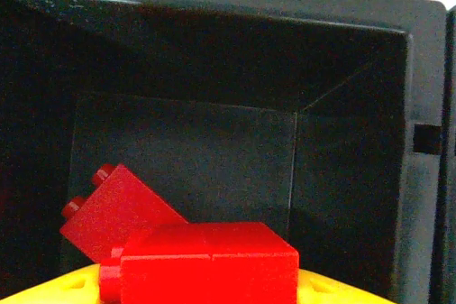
How far is the red lego at 205,292 from where the fingertips are (centimetres)? Reply in plain English.
Answer: Right now, the red lego at 205,292 is 2.5 centimeters from the gripper tips.
